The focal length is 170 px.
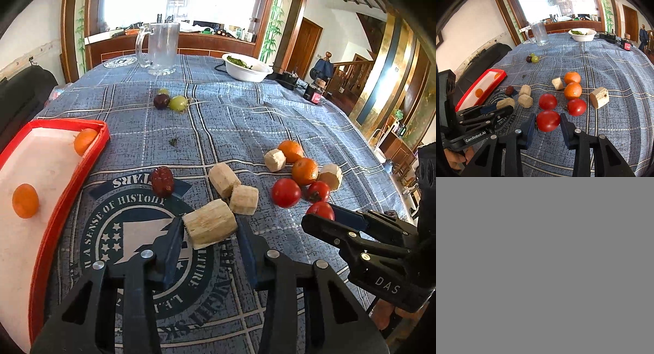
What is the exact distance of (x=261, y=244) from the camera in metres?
0.086

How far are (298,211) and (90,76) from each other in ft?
1.931

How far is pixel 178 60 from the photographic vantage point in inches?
18.81

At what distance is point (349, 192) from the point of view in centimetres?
20.4

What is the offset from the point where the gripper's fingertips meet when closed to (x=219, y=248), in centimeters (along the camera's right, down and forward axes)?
(0.9, 2.5, 0.4)

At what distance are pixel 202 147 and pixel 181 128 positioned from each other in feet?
0.152

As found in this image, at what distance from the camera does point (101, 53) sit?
2.486 ft

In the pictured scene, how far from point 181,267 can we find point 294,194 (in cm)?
12.6

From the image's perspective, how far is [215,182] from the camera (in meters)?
0.159

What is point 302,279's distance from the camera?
61 mm

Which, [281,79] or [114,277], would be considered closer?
[114,277]

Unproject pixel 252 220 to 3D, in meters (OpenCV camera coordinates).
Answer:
(0.042, 0.040, 0.156)

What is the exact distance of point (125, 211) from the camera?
0.454ft

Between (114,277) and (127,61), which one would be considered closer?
(114,277)

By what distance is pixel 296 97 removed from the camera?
1.378ft

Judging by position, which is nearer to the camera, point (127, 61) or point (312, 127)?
point (312, 127)

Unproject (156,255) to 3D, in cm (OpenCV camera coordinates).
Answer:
(-2.8, 4.0, 7.8)

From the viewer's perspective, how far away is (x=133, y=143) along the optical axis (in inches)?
7.70

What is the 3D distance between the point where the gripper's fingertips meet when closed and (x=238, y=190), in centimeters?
3.9

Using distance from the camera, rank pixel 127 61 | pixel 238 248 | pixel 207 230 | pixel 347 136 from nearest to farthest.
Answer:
1. pixel 207 230
2. pixel 238 248
3. pixel 347 136
4. pixel 127 61

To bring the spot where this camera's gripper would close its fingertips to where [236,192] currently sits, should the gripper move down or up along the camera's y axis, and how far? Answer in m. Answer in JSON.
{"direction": "up", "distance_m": 0.023}

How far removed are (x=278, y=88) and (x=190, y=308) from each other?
49.9 cm

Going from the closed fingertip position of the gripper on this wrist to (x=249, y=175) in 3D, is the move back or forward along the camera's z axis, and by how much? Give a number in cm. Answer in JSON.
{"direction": "forward", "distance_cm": 5.9}

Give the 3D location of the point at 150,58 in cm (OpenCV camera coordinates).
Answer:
(-15.0, -30.8, 33.2)

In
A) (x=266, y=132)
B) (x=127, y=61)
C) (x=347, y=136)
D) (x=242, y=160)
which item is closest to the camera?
(x=242, y=160)

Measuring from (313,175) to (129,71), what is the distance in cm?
50.0

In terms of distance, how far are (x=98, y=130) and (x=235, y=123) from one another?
7.92 inches
